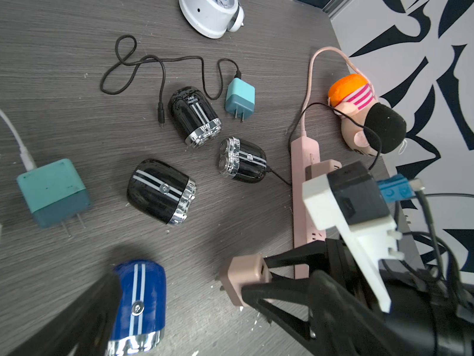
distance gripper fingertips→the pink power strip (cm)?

30.0cm.

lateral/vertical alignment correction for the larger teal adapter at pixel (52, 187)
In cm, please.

Left: 13.5cm and up: 0.1cm.

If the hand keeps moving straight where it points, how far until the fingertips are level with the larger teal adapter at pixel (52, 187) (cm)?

8.3cm.

